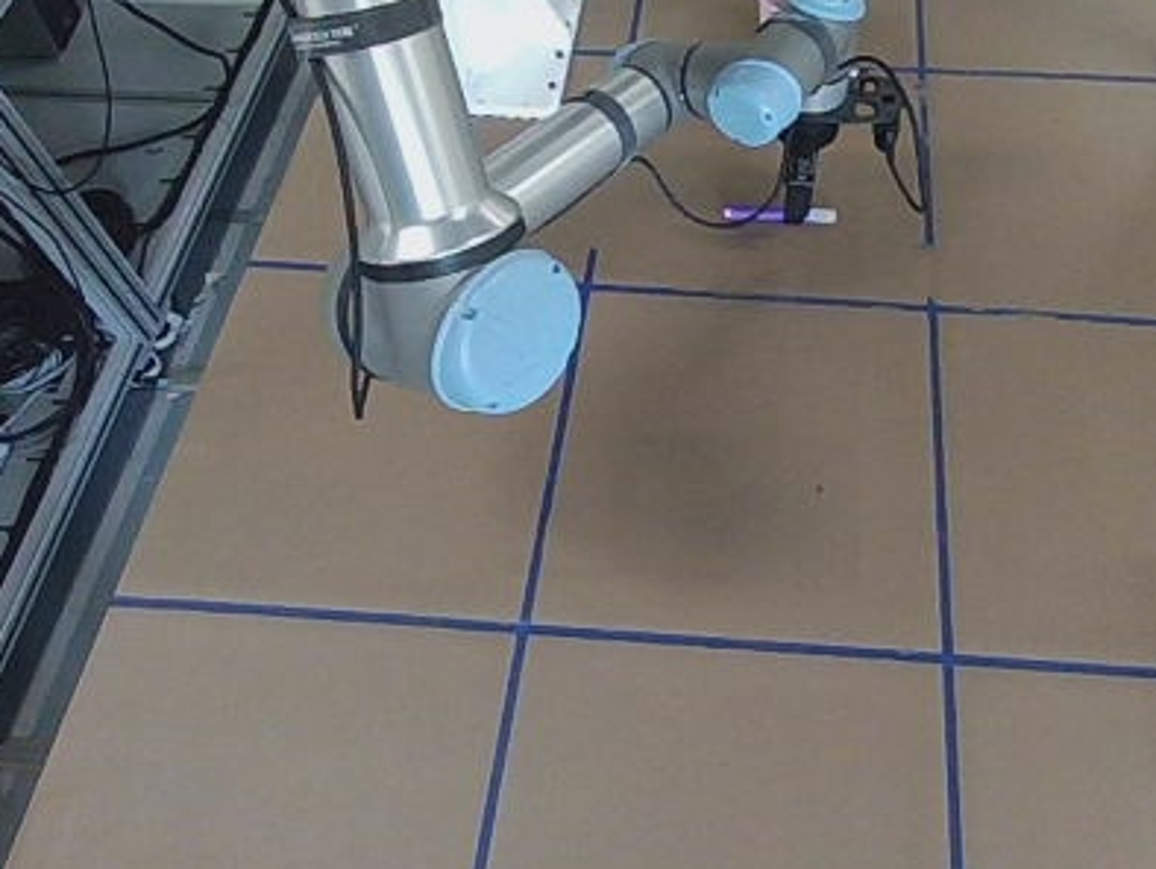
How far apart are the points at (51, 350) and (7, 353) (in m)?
0.072
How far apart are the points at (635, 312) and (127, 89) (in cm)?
185.8
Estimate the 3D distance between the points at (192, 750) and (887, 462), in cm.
70.2
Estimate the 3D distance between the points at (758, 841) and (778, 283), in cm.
59.6
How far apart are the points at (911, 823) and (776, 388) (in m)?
0.449
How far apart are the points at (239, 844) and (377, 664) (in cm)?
17.6
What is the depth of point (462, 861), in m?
0.912
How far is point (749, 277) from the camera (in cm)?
126.7
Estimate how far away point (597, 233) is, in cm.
130.0
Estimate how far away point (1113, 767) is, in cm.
95.4
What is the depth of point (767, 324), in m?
1.226
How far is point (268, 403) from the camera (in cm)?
116.4
